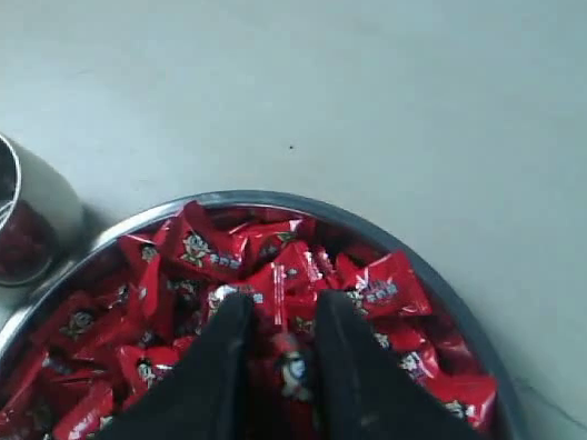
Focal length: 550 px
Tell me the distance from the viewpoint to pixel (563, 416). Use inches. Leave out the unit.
10.0
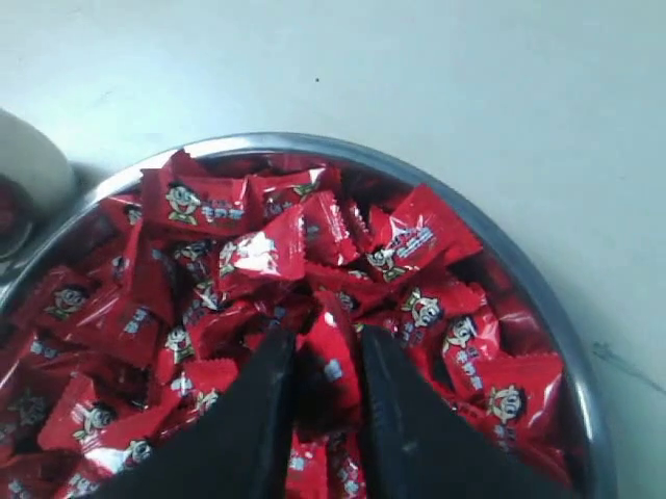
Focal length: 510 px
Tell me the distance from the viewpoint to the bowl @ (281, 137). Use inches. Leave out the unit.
7.6
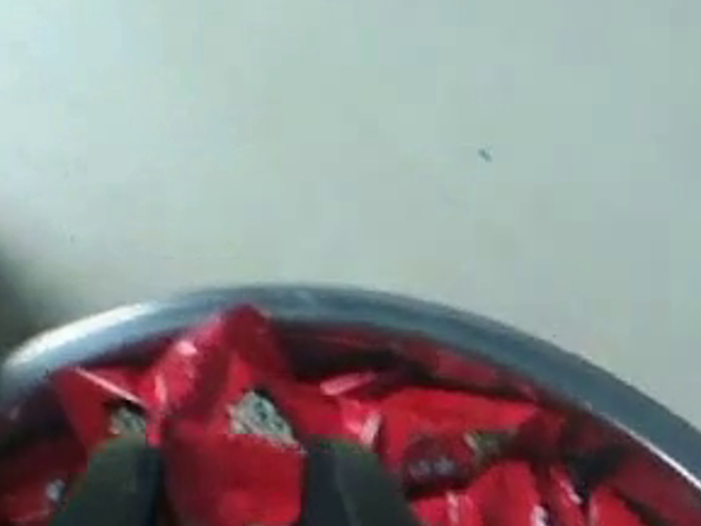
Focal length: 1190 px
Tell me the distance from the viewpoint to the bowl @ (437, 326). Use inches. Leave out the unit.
8.9
